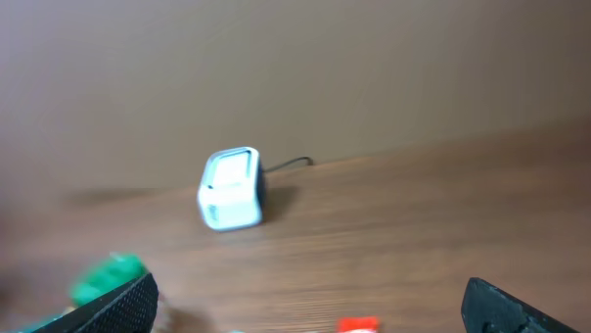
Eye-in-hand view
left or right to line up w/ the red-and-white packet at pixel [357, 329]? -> right
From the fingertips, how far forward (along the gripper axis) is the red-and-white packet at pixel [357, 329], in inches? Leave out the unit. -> 5
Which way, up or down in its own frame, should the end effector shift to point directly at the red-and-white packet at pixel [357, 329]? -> down
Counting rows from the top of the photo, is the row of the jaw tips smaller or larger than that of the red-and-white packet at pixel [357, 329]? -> smaller
